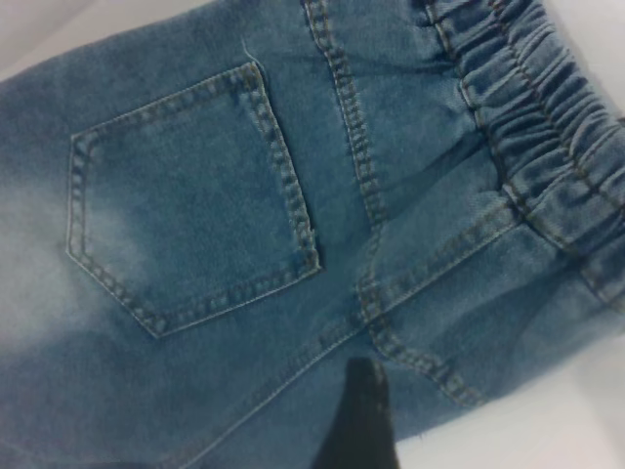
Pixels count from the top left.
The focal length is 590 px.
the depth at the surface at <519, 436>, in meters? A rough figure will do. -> 0.24 m
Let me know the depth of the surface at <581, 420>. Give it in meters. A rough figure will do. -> 0.23 m
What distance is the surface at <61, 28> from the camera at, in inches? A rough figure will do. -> 20 in
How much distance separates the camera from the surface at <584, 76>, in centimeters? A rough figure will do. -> 25 cm
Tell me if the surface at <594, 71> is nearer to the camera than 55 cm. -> yes
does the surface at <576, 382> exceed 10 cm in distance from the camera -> yes
